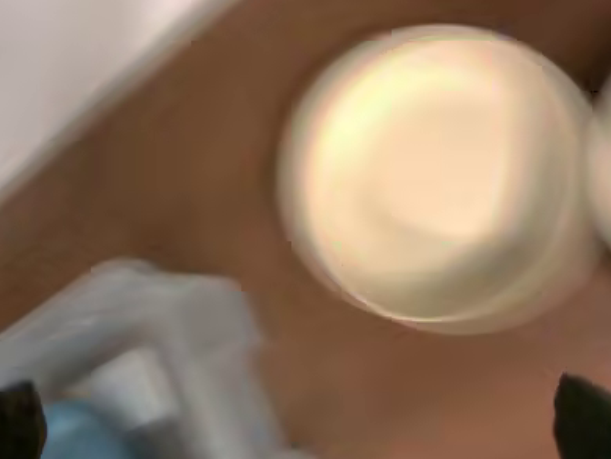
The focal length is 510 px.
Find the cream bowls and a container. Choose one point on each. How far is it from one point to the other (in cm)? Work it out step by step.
Cream bowls: pixel (441, 176), depth ≈ 39.5 cm
Container: pixel (151, 350), depth ≈ 51.2 cm
Offset in the image plane ≈ 30.5 cm
Depth offset = 51.2 - 39.5 = 11.7 cm
Distance = √(offset in the image plane² + depth offset²) = √(30.5² + 11.7²) = 32.7 cm
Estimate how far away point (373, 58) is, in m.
0.396
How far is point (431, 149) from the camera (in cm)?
39.8
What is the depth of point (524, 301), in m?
0.369
